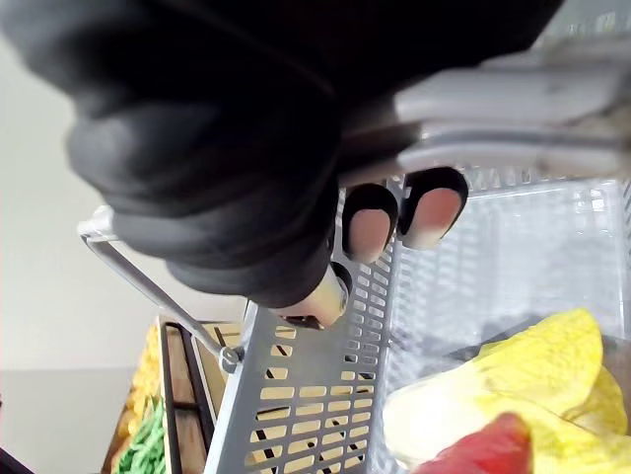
* **viewer distance to the point at <418, 284> (inches):** 12.5
* **the point at <395, 155> depth value (inches):** 2.9
* **farther item, the point at <422, 165> vs the point at <540, 258>:** point at <540, 258>
